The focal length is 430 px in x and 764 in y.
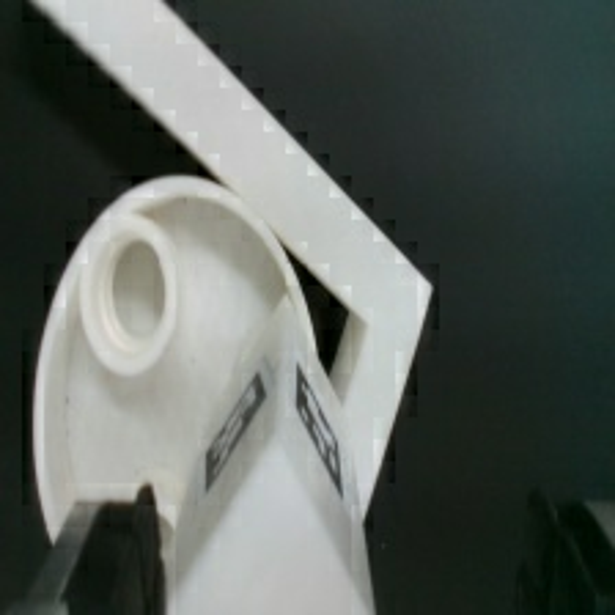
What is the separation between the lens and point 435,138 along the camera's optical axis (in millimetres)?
198

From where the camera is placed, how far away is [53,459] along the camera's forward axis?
157mm

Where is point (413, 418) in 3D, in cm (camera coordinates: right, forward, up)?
(4.7, 20.2, -3.0)

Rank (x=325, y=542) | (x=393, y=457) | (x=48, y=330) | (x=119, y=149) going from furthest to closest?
(x=393, y=457)
(x=119, y=149)
(x=48, y=330)
(x=325, y=542)

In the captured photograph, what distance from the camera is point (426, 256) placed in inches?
7.87

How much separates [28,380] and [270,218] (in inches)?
4.15

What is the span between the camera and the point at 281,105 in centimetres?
18.6

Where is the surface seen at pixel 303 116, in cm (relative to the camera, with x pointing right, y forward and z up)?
(-0.4, 18.8, 4.5)

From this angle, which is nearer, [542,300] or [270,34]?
[270,34]

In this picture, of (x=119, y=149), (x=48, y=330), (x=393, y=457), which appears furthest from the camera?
(x=393, y=457)

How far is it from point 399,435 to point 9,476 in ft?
0.541

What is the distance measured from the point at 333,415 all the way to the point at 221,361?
0.188 ft

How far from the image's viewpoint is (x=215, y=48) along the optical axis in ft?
0.594

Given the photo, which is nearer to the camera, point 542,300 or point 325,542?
point 325,542

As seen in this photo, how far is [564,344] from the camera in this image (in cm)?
21.4

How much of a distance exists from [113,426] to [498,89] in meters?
0.187

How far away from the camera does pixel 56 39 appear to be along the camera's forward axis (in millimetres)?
171

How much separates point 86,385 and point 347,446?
10.3 centimetres

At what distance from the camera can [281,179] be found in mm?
159

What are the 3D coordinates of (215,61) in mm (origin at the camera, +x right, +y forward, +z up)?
(-34, 155, 48)

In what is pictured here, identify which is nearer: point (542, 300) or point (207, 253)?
point (207, 253)

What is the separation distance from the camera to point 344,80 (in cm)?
19.0

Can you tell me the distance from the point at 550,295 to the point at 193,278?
0.167 metres
